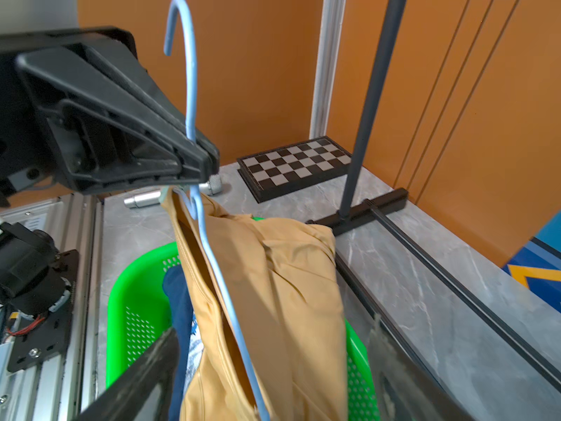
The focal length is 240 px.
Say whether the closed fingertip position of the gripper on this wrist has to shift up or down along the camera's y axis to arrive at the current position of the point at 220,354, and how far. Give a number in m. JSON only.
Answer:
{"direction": "down", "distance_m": 0.059}

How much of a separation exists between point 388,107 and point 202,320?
62.6cm

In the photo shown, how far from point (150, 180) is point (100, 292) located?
1.399 ft

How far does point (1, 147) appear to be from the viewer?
10.2 centimetres

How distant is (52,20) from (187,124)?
3.50 inches

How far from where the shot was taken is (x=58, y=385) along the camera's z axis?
326 mm

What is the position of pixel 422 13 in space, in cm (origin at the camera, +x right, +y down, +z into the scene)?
(28.6, -37.0, 47.5)

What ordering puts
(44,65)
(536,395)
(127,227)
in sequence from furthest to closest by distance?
(127,227)
(536,395)
(44,65)

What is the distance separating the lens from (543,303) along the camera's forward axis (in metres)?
0.43

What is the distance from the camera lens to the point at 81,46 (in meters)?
0.10

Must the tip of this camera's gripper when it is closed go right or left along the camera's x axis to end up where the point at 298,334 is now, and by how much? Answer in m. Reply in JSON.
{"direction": "right", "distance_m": 0.022}

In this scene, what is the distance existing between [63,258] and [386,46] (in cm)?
66.1

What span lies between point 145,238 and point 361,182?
1.841 feet

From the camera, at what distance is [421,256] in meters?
0.46

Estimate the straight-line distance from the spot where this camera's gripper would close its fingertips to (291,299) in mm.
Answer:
204

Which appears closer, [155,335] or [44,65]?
[44,65]

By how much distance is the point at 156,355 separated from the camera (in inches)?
3.05

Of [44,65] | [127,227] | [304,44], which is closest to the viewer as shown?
[44,65]

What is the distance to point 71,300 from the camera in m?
0.40

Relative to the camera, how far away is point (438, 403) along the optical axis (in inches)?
2.45

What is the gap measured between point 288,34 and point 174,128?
2.207ft

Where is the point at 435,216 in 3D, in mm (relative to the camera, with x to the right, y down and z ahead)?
(376, 13, 586)

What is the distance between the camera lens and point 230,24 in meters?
0.56

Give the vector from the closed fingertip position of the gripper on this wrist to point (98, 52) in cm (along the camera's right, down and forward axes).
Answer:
(-8.2, -11.7, 0.9)

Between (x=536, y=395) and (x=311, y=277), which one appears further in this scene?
(x=536, y=395)

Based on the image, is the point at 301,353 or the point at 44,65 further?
the point at 301,353

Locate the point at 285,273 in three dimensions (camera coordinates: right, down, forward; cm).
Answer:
(0.6, 7.7, 31.2)
